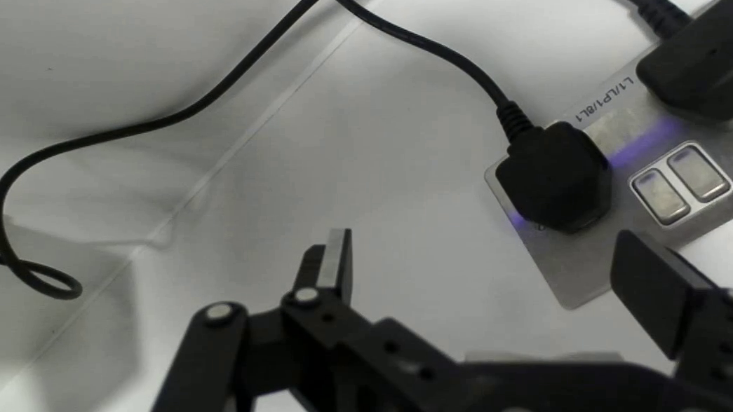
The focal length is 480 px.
farthest of the surface at (267, 127) and the surface at (731, 411): the surface at (267, 127)
proximity winner the surface at (285, 97) vs the surface at (308, 288): the surface at (308, 288)
camera-nearest of the surface at (338, 93) and the surface at (513, 380): the surface at (513, 380)
the surface at (24, 80) distance from lens: 12.0 in
